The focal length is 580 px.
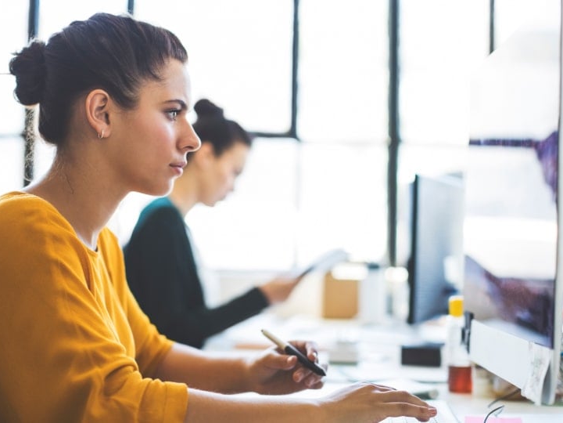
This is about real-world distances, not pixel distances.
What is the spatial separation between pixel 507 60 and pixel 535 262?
15.9 inches

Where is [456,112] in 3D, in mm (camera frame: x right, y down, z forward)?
(1112, -629, 3690)

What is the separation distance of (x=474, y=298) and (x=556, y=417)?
26 cm

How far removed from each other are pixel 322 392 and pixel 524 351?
48 centimetres

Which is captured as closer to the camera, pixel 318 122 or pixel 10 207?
pixel 10 207

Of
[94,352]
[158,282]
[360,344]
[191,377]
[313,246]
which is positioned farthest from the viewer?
[313,246]

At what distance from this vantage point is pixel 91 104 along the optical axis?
0.96m

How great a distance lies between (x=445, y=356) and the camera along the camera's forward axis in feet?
5.21

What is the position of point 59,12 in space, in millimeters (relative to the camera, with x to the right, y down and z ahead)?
(-1374, -1229, 3601)

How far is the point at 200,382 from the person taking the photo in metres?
1.26

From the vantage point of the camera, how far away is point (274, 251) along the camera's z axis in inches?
143

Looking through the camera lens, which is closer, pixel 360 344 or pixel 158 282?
pixel 158 282

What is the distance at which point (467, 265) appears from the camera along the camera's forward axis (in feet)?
4.17

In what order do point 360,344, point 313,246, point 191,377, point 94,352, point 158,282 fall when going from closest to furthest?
point 94,352
point 191,377
point 158,282
point 360,344
point 313,246

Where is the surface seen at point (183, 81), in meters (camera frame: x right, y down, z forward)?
(-0.18, -0.23, 1.05)

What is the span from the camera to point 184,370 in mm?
1263

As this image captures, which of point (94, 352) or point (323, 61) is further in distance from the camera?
point (323, 61)

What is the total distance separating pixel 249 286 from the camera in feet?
11.7

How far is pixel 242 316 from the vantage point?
68.9 inches

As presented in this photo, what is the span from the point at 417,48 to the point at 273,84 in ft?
3.16

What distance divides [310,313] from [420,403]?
2.64 meters

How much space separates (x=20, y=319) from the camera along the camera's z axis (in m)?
0.77

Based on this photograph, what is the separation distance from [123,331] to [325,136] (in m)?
2.70
